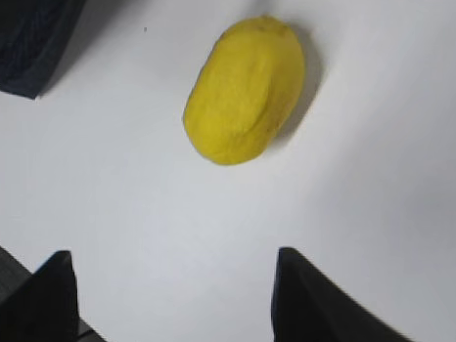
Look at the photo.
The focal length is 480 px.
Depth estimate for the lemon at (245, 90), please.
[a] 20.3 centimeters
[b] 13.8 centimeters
a

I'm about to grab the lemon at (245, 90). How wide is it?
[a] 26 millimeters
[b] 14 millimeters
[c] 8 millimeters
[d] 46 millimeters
d

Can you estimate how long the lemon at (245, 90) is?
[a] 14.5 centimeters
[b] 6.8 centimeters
b

